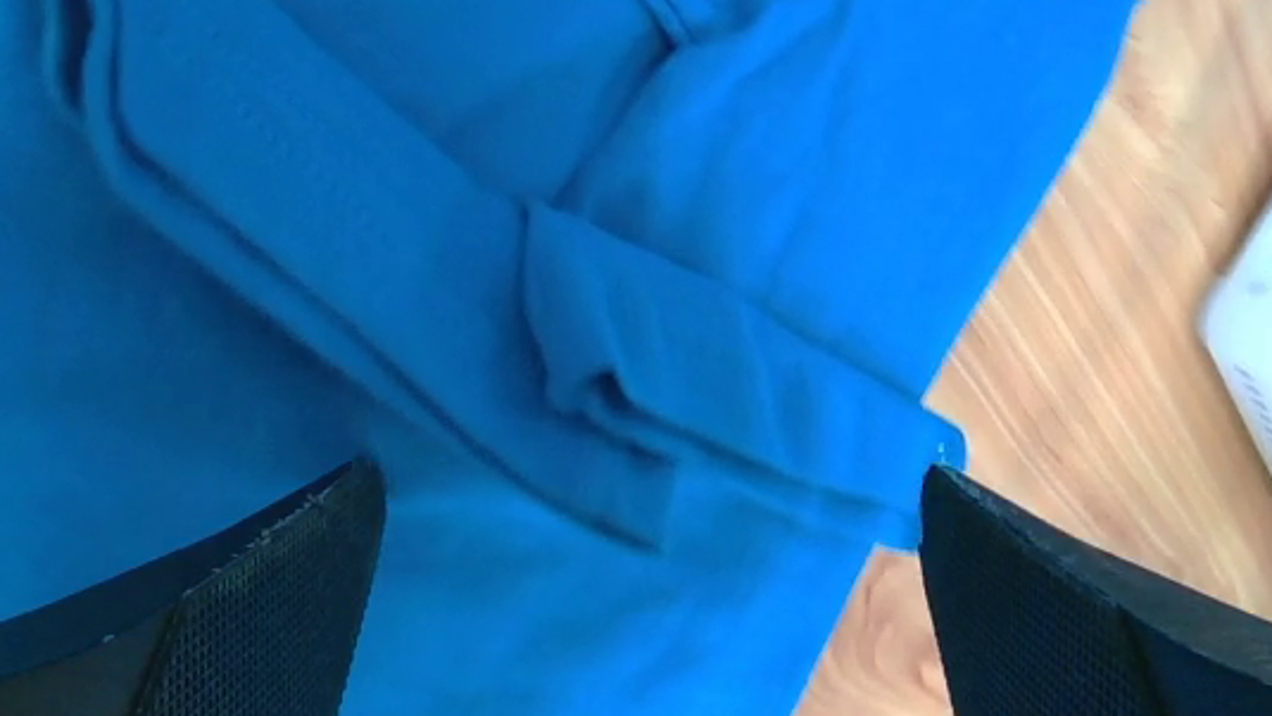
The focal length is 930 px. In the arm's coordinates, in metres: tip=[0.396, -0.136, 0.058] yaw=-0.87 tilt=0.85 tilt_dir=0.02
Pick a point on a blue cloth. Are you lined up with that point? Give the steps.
Blue cloth: pixel (576, 158)
Where the gripper would land if lowered vertically: (606, 479)
Gap right in the picture: about 0.007 m (as if seen from straight overhead; perspective puts the point's pixel left of the landing spot)
Gap up in the picture: about 0.053 m
Picture right, in the arm's axes = (cos(yaw), sin(yaw)) = (cos(-0.87), sin(-0.87)) = (0.645, -0.764)
Picture up, in the arm's axes = (-sin(yaw), cos(yaw)) = (0.764, 0.645)
Move = gap right * picture right + gap up * picture up = 0.007 * (0.645, -0.764) + 0.053 * (0.764, 0.645) = (0.045, 0.029) m
Target = tip + move = (0.396, -0.136) + (0.045, 0.029) = (0.441, -0.107) m
Length of the move = sqrt(0.045^2 + 0.029^2) = 0.054 m
Lined up (within 0.02 m)? 0.054 >= 0.02, so no
